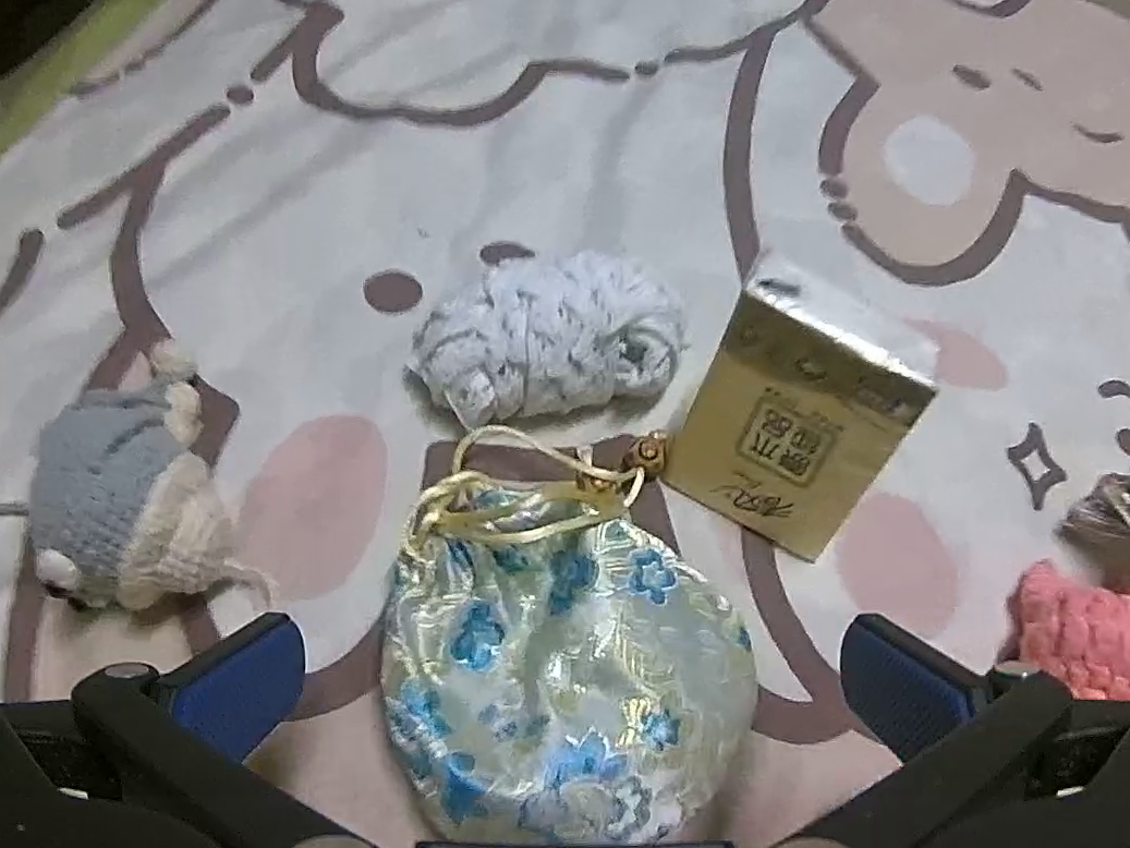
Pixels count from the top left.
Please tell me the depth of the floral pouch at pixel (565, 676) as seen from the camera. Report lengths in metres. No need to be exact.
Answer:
0.19 metres
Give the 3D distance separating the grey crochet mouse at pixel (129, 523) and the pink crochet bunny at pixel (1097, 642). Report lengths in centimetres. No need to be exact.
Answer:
26 centimetres
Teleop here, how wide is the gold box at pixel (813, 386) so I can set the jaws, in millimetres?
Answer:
52 millimetres
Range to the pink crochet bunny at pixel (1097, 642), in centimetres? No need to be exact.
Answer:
19 centimetres
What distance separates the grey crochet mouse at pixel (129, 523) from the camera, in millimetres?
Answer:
178 millimetres
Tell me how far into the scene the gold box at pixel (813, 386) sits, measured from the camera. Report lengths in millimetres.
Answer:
194 millimetres
